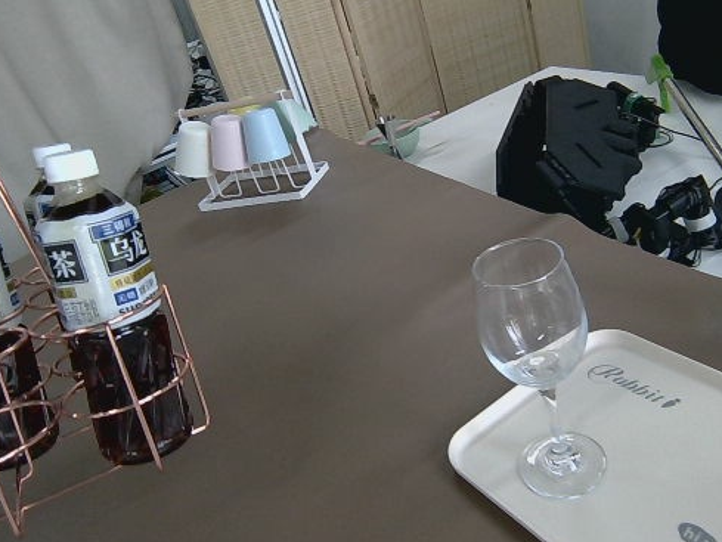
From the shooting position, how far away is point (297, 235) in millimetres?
1035

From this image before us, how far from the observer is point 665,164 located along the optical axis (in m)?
1.065

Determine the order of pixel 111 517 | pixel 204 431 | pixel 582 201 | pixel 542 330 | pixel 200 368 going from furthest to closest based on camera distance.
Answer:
pixel 582 201 > pixel 200 368 > pixel 204 431 > pixel 111 517 > pixel 542 330

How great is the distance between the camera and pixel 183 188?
1.355m

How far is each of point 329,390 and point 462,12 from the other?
1964 mm

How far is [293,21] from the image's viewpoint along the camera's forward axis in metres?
1.916

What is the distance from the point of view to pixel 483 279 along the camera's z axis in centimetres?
45.3

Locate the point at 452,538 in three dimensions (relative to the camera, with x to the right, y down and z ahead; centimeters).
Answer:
(6.9, 20.0, 50.9)

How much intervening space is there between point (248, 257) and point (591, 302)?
1.705ft

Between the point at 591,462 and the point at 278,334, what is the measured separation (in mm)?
413

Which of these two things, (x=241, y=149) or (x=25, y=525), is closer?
(x=25, y=525)

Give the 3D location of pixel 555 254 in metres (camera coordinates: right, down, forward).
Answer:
(0.136, -0.011, 0.470)

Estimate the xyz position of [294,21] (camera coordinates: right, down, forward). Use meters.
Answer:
(-0.184, -0.695, 1.917)

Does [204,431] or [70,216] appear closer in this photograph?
[70,216]

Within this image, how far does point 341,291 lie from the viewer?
0.858 metres

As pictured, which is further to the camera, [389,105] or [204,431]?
[389,105]

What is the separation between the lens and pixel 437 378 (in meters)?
0.666

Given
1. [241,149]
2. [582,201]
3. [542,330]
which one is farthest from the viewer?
[241,149]

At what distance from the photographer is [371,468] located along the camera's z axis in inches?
23.40

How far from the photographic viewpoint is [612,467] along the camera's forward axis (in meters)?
0.515

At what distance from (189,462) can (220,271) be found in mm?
387

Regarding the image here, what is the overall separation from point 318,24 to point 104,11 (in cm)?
55.9

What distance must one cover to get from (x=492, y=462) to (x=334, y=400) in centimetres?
19.0
